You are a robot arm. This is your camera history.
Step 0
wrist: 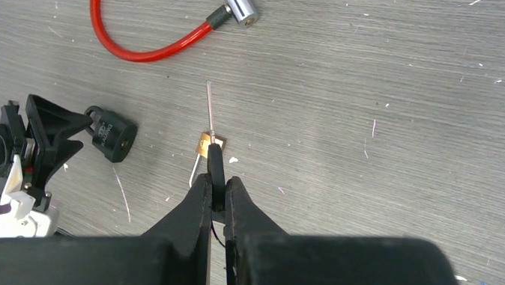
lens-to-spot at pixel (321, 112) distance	343 millimeters
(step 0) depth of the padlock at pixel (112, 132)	403 millimeters
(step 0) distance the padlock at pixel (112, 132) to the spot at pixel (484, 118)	397 millimeters
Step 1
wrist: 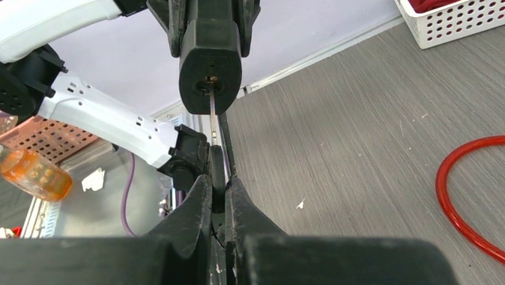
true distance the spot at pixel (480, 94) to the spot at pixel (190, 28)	545 millimeters
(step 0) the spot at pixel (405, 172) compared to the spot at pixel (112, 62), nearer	the spot at pixel (405, 172)
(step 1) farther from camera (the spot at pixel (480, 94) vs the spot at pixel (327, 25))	the spot at pixel (327, 25)
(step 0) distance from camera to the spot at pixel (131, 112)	424 millimeters
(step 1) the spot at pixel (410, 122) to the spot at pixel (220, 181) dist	498 millimeters
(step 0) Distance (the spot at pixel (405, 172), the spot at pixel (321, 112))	97 millimeters
